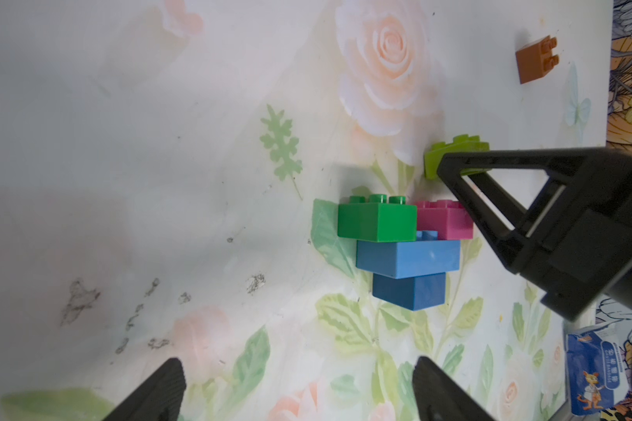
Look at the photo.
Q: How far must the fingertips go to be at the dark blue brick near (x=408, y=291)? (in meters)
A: 0.093
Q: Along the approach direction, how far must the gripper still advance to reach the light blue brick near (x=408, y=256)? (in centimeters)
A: 6.4
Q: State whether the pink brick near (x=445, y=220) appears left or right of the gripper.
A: right
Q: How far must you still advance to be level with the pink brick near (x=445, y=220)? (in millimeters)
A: 90
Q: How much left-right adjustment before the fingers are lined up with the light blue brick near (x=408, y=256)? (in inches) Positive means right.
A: 2.4
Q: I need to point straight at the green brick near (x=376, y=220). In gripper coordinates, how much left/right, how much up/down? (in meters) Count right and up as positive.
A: [0.039, 0.028]
